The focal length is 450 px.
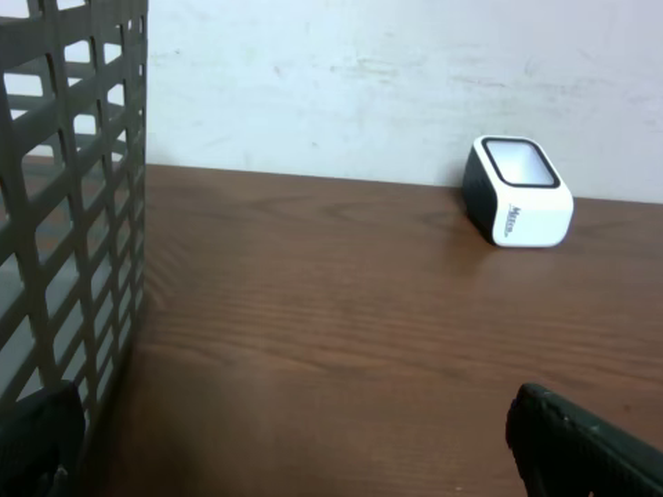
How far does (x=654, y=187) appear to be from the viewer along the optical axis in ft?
2.15

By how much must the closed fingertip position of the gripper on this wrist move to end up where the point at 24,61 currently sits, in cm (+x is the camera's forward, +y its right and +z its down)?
(2.3, -7.7, -8.7)

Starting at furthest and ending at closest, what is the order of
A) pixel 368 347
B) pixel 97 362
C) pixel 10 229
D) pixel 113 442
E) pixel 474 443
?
pixel 368 347, pixel 474 443, pixel 113 442, pixel 97 362, pixel 10 229

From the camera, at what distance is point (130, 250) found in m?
0.24

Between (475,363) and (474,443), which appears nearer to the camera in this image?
(474,443)

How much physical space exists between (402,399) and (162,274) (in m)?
0.23

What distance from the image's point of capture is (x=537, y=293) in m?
0.44

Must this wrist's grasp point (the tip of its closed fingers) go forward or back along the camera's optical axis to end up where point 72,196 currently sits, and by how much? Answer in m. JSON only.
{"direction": "forward", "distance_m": 0.065}

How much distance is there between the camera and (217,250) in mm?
426

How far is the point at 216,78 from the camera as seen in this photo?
53.3cm

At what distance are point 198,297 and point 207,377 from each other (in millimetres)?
86

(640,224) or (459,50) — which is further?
(640,224)

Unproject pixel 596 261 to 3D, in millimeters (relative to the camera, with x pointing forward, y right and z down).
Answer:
(503, 281, 14)

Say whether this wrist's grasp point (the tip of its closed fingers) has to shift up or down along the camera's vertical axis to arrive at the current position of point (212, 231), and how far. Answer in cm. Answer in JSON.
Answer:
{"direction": "up", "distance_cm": 5.2}

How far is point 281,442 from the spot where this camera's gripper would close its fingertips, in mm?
191

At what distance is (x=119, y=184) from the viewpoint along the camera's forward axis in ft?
0.69

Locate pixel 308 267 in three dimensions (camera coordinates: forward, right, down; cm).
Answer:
(42.4, -2.3, 1.8)

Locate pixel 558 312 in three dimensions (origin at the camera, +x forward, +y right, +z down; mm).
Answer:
(416, 201, 57)

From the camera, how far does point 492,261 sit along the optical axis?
1.559 feet

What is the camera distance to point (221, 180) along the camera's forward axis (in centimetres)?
56.0

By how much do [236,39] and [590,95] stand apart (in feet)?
1.44

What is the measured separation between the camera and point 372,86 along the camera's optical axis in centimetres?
55.3

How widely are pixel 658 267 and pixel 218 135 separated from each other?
0.53m

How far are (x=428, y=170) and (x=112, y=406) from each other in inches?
19.03

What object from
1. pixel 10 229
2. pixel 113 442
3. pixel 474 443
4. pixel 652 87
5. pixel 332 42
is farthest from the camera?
pixel 652 87

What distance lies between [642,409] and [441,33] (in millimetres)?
422
